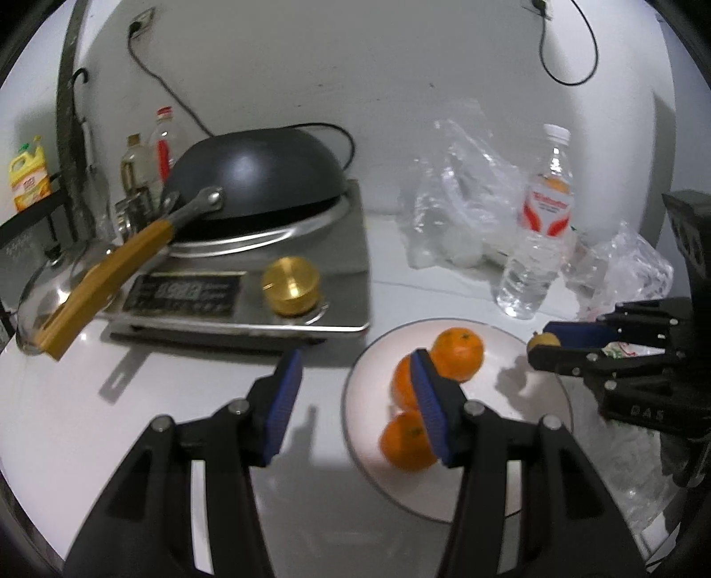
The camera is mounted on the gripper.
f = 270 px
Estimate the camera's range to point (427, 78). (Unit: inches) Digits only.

17

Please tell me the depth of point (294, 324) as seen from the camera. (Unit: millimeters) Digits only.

185

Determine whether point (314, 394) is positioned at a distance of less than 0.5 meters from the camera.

yes

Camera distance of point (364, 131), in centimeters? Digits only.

49

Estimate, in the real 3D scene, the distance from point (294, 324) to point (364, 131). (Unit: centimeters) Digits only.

47

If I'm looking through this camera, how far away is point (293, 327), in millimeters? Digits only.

184

